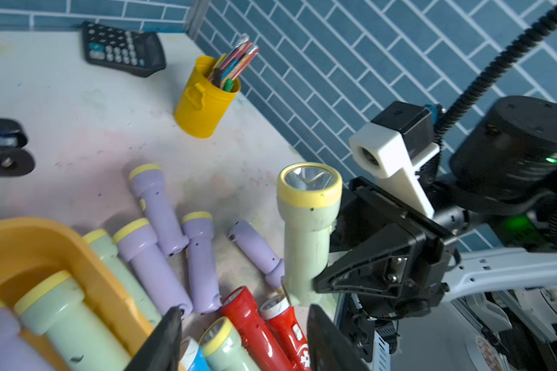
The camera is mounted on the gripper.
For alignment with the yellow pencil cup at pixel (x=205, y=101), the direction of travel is left.
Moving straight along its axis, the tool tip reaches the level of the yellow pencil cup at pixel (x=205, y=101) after 37.4 cm.
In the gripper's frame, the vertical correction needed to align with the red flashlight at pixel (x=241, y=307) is 18.8 cm down.
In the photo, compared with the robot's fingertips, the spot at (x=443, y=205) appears higher.
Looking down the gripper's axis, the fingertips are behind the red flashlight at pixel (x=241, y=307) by 13.3 cm.
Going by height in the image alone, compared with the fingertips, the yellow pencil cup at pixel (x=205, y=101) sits higher.
